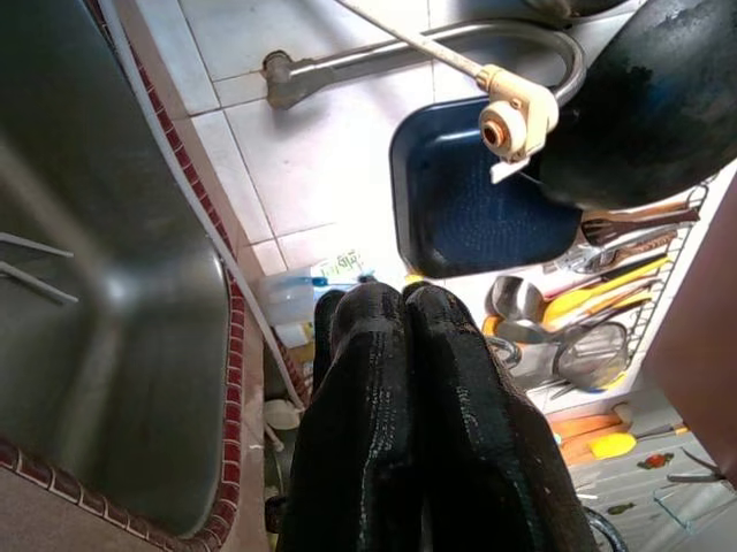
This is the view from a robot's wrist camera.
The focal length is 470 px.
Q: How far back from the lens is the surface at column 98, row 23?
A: The distance between the lens and the surface at column 98, row 23 is 14 inches.
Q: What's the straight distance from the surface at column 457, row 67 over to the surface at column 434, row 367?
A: The distance separating the surface at column 457, row 67 and the surface at column 434, row 367 is roughly 15 inches.
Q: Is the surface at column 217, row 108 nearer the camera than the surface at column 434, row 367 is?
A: No
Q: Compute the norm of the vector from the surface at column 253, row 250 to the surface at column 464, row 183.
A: The estimated distance from the surface at column 464, row 183 to the surface at column 253, row 250 is 12 inches.
